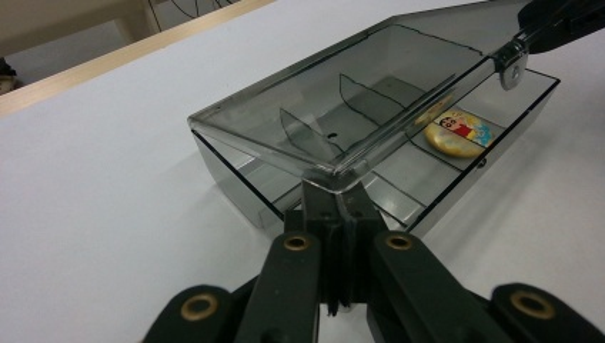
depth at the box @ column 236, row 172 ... 5.7 inches
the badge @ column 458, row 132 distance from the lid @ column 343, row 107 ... 3.4 inches
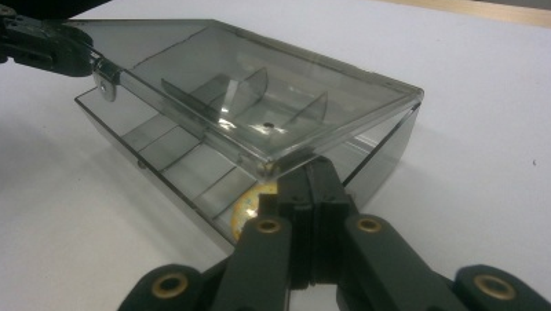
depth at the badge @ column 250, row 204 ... 6.7 inches
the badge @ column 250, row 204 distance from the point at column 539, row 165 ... 6.9 inches
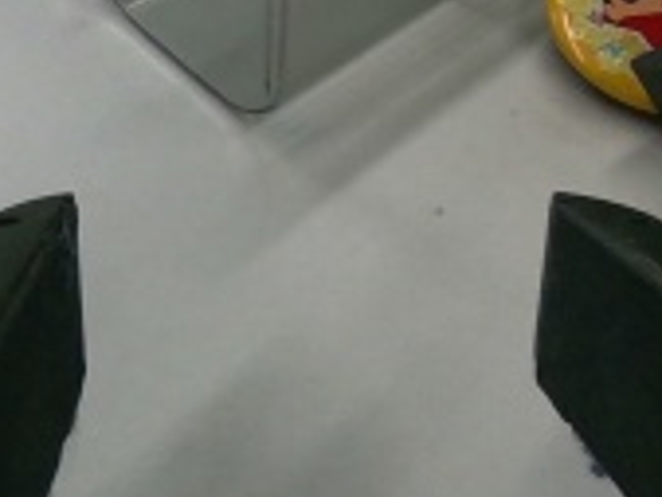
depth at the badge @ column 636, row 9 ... 7.0 inches
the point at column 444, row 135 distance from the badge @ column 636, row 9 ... 1.9 inches
